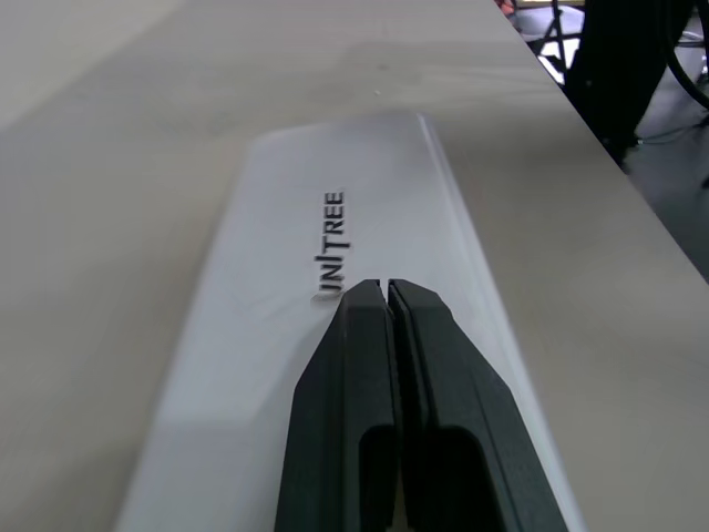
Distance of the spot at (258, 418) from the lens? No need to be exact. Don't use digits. eighty-seven millimetres
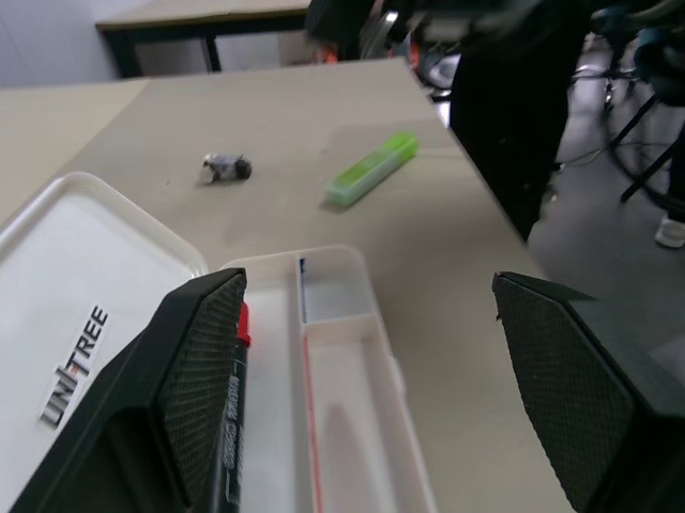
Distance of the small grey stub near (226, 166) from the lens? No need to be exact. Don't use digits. three hundred fifty-five millimetres
